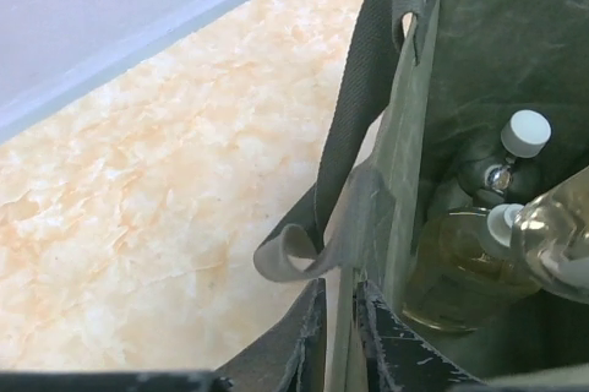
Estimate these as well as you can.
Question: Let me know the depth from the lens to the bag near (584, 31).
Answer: 29.6 centimeters from the camera.

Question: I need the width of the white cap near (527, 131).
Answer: Probably around 2.9 centimeters.

